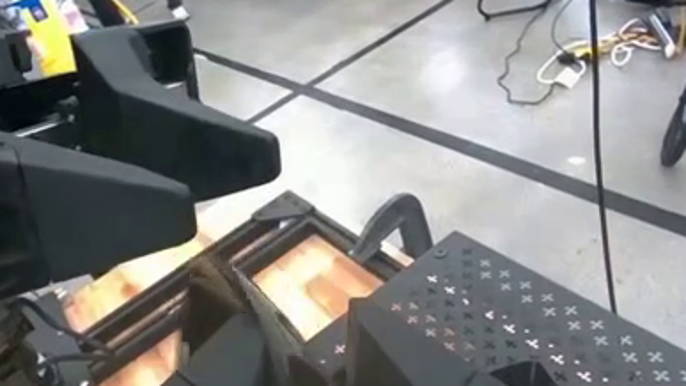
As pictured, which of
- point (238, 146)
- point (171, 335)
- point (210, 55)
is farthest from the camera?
point (210, 55)

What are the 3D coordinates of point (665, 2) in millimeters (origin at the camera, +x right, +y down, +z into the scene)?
(1239, -739, 2487)

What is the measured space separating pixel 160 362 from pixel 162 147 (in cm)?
49.0

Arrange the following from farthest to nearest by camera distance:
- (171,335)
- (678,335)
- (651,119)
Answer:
(651,119) > (678,335) > (171,335)

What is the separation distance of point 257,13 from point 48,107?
4430mm

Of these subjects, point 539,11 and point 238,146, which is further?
point 539,11

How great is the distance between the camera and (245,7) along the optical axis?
4.619 metres

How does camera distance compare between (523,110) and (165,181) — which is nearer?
(165,181)

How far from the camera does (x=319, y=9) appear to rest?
3.993 metres

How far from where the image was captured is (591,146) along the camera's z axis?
6.683ft

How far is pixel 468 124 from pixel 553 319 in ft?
6.770

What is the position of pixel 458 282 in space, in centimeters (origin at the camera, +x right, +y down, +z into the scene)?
(7.3, 5.9, 38.9)

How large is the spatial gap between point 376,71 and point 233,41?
4.909 feet

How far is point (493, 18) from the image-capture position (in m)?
3.065

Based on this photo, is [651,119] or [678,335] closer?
[678,335]

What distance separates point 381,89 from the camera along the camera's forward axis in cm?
280.4

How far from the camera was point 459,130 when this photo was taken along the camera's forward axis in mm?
2333

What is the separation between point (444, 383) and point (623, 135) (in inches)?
85.47

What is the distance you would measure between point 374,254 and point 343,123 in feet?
6.776

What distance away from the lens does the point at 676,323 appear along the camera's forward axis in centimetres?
142.9

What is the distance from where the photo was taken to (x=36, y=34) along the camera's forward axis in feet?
2.920

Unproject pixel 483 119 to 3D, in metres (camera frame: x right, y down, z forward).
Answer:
(0.527, -0.281, 2.349)

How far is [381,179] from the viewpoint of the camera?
2.214m
